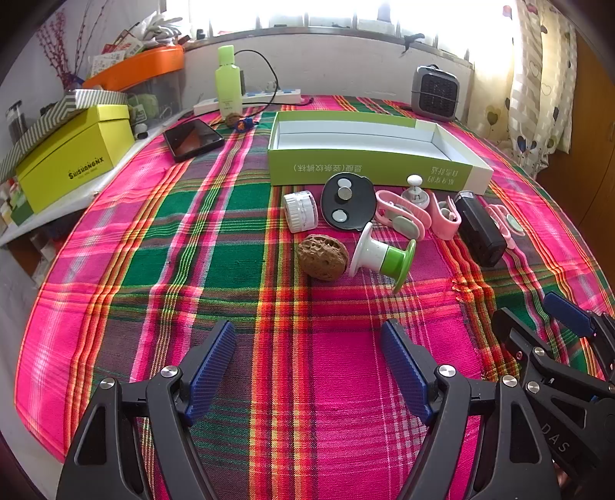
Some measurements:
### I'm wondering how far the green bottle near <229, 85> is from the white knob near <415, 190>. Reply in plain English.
Straight line: 38.4 cm.

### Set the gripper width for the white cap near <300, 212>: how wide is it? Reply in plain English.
About 2.1 cm.

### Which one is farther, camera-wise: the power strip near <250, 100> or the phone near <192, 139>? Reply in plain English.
The power strip is farther.

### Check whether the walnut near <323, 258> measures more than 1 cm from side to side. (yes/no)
yes

